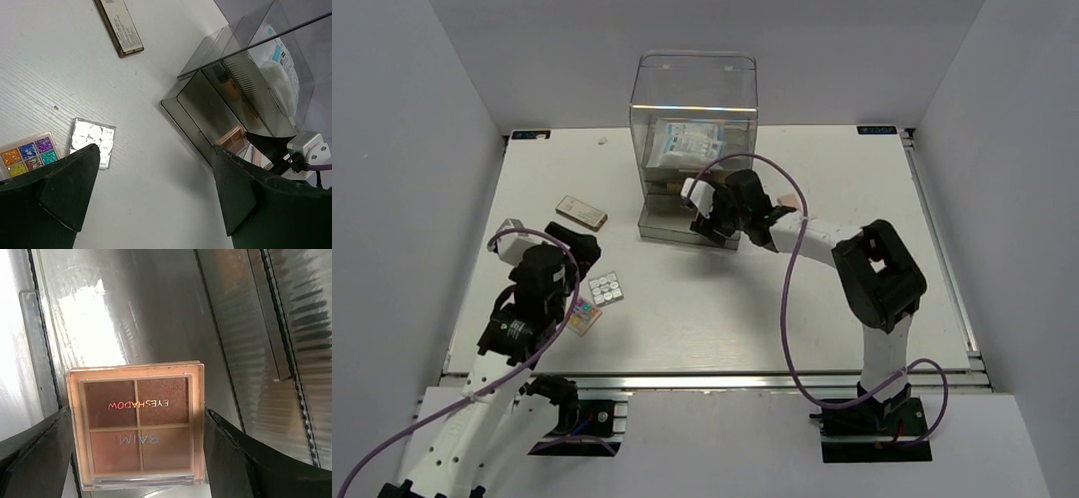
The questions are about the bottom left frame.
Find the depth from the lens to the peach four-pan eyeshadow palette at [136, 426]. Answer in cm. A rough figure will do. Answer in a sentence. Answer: I'd say 14 cm.
